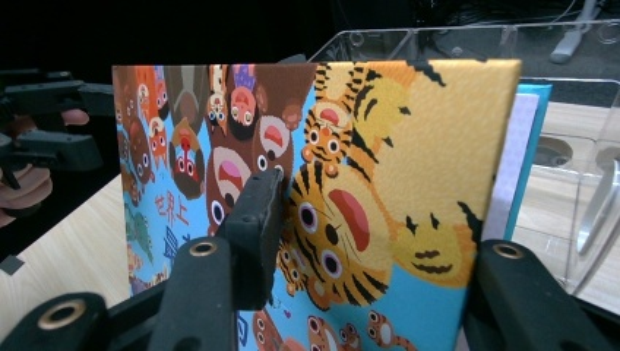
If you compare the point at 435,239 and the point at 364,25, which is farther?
the point at 364,25

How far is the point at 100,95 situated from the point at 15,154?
0.077 m

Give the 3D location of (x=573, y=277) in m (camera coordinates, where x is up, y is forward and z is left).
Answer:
(-0.072, 0.223, -0.187)

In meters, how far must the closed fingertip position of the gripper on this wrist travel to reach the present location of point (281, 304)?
0.047

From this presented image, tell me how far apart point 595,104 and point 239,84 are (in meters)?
0.299

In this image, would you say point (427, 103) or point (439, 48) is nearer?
point (427, 103)

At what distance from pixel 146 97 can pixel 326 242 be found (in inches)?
6.43

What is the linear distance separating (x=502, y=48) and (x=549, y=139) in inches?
5.29

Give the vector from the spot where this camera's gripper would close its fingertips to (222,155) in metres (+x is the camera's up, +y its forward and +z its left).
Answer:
(0.015, 0.028, 0.047)

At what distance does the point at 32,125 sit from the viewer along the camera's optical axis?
0.250 m

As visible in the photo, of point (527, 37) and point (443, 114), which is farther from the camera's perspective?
point (527, 37)

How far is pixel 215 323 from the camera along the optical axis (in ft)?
0.153

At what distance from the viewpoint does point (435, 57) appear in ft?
0.968

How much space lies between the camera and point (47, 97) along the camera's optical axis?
0.791 ft

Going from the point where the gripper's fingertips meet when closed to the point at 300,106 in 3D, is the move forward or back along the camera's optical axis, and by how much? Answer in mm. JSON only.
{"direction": "back", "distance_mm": 22}

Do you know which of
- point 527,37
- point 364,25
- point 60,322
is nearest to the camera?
point 60,322

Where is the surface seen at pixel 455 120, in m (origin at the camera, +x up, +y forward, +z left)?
(0.010, 0.060, -0.028)

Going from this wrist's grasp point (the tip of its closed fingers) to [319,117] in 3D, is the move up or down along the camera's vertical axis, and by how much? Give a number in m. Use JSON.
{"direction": "up", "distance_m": 0.022}

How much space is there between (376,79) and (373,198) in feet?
0.092

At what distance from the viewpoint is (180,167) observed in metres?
0.181

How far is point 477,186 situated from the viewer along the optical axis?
0.061 meters

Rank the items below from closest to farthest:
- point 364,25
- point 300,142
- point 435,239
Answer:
point 435,239 < point 300,142 < point 364,25

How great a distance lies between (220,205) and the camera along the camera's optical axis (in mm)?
155

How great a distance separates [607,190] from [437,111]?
20.8 cm

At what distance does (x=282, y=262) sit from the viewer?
11.3 cm

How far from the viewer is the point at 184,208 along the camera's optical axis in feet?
0.604

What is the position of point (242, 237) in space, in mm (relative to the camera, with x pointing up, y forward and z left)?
(-14, 72, 15)
